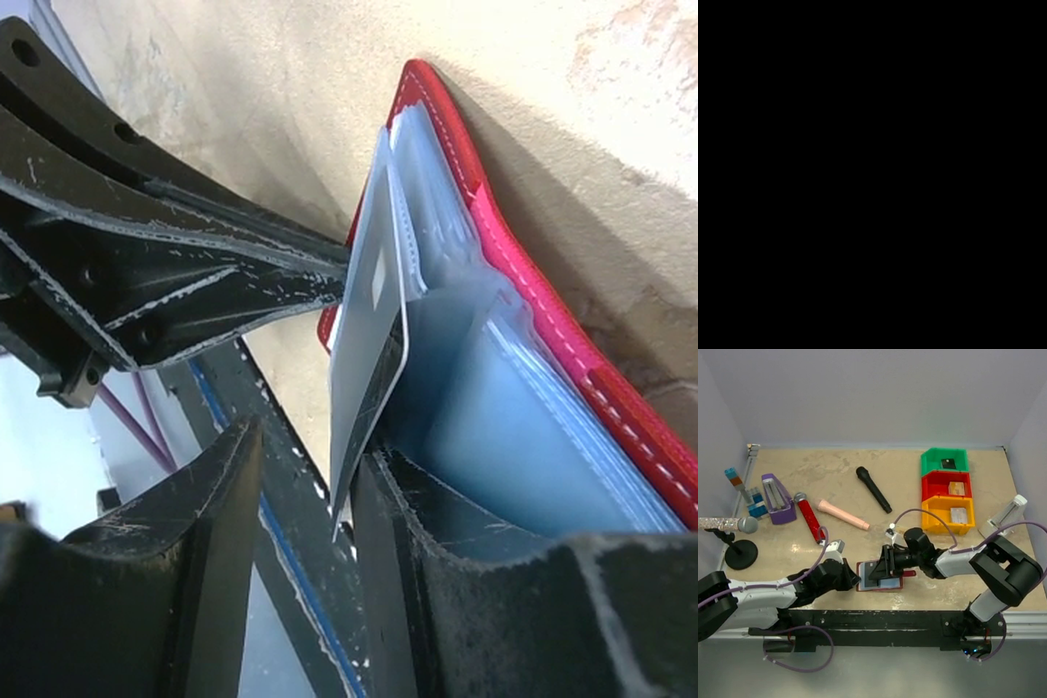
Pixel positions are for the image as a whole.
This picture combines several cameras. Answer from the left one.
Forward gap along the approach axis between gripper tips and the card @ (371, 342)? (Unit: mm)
Looks like 7 mm.
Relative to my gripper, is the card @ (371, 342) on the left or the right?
Right, as far as I can tell.
